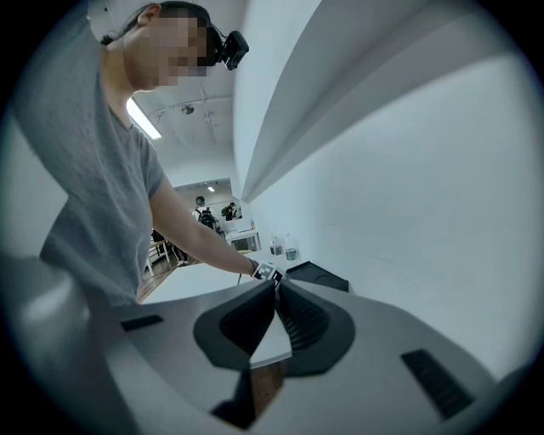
Operator: between pixel 204,129 and pixel 381,253 which is further from camera
Robot: The more distant is pixel 204,129.
Operator: How far into the scene is pixel 232,280, counting from the camera? (Unit: inches)
Robot: Around 26.5 inches.
Operator: Estimate how far from the lens pixel 189,133 is. (Unit: inches)
Robot: About 85.9 inches from the camera.
Operator: When you look at this photo, can you tell me which of the two, pixel 348,240 or pixel 378,220, is positioned farther away from the camera that took it?
Robot: It's pixel 348,240.
Operator: is pixel 189,274 closer than 64 inches to the camera
True or false?
Robot: true
Operator: Could you work out the distance between pixel 189,274 and pixel 381,253? (Unit: inches)
Robot: They're about 43.0 inches apart.
